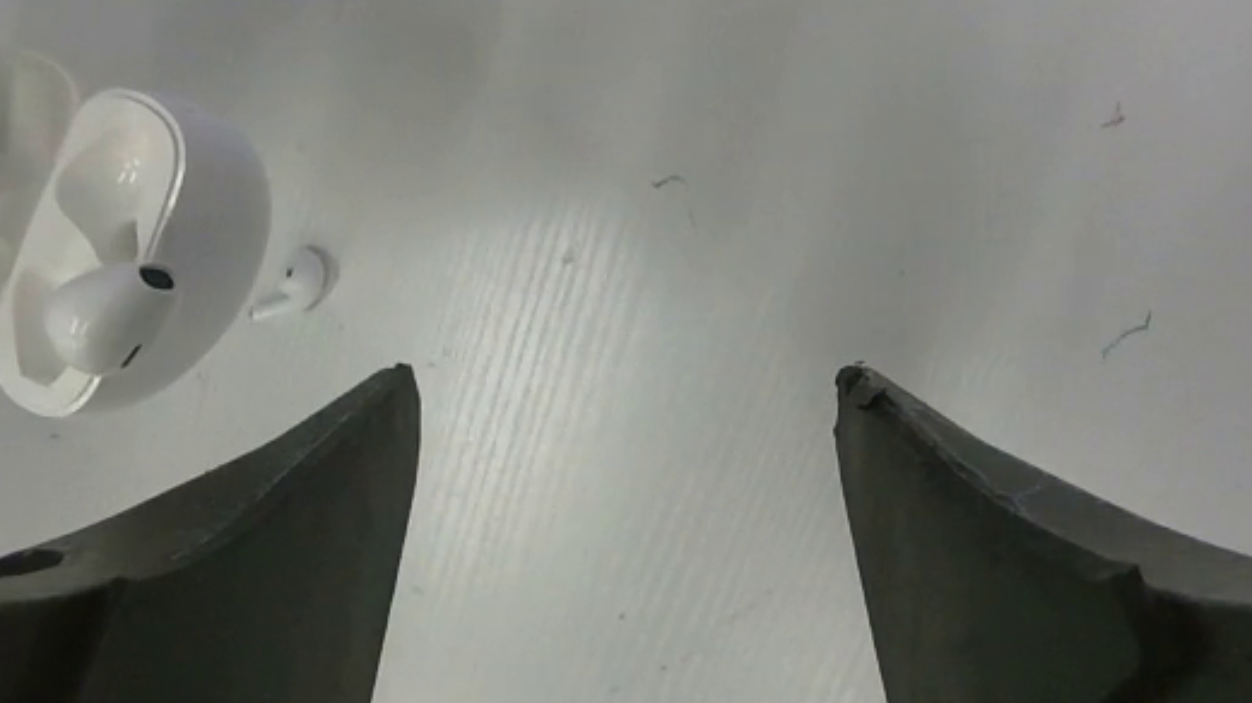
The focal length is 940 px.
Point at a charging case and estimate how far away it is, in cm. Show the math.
Pixel: (8, 186)
Opposite edges: (5, 390), (98, 94)
Apparent size = sqrt((98 - 5)^2 + (390 - 94)^2) = 310 px
Actual size ≈ 4.2 cm
Depth = focal length * actual size / apparent size = 940 * 4.2 / 310 = 12.7 cm
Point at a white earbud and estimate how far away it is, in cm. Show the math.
Pixel: (104, 314)
Opposite edges: (92, 269), (136, 358)
Apparent size = sqrt((136 - 92)^2 + (358 - 269)^2) = 99 px
Actual size ≈ 1.3 cm
Depth = focal length * actual size / apparent size = 940 * 1.3 / 99 = 12.3 cm
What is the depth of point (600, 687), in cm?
29.9
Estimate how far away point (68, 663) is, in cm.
5.7
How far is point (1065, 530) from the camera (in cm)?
8.3
